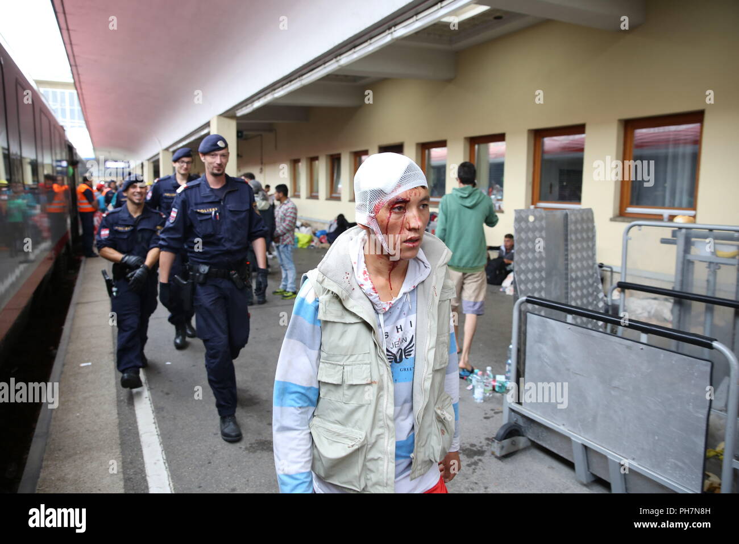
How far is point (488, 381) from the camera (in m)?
4.879
